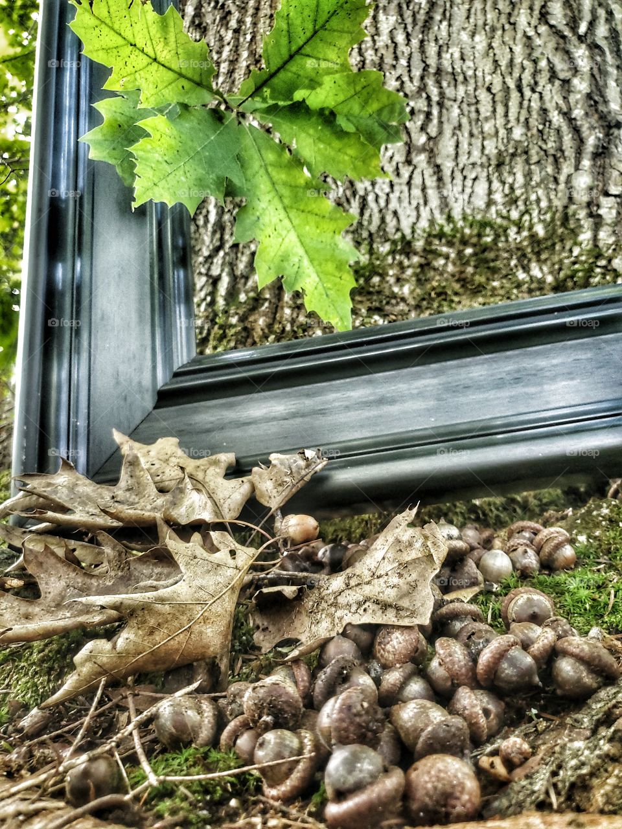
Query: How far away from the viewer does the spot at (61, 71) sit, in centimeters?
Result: 47.4 cm.
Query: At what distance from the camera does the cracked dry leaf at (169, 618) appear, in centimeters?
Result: 26.7 cm.
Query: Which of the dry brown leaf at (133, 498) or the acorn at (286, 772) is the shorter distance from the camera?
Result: The acorn.
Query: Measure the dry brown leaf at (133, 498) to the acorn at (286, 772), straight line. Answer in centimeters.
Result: 16.0 cm.
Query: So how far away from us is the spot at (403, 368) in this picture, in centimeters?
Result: 39.4 cm.
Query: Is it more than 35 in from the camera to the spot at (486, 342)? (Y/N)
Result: N.
